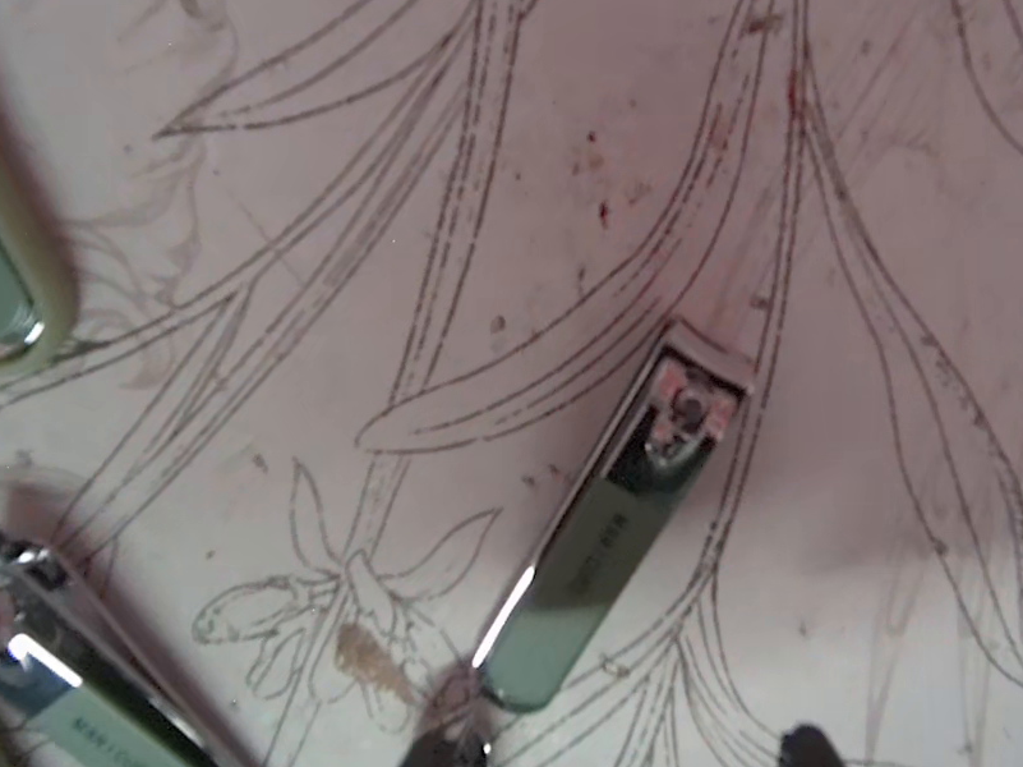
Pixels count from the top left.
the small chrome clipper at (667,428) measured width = 0.012 m
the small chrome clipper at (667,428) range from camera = 0.111 m
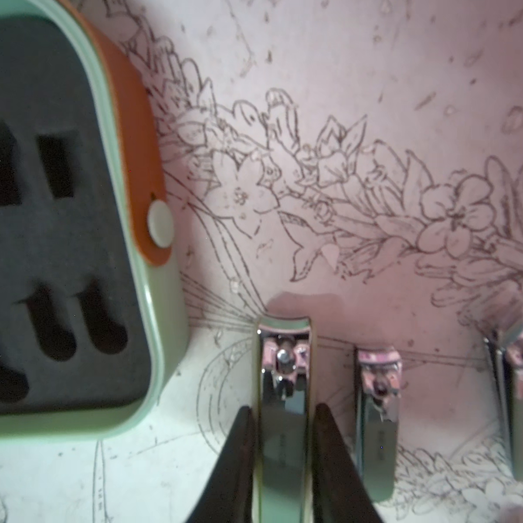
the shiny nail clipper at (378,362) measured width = 0.012 m
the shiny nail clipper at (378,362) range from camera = 0.084 m
